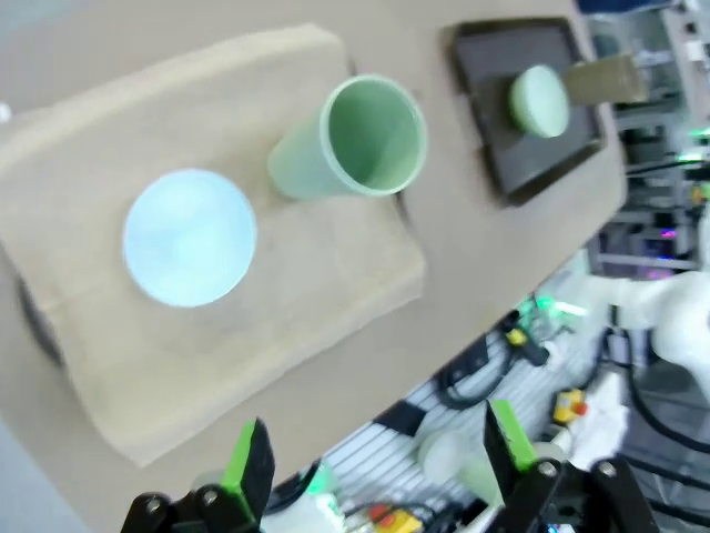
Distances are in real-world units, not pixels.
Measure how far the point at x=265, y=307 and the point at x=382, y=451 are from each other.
Approximately 18.5 in.
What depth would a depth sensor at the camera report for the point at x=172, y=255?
It's roughly 13.1 in from the lens.
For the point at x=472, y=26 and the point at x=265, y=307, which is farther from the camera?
Looks like the point at x=472, y=26.
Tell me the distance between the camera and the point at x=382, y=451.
Roughly 29.1 in.
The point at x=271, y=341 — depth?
Close to 16.8 in.
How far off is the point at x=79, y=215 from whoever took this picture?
12.0 in or so.
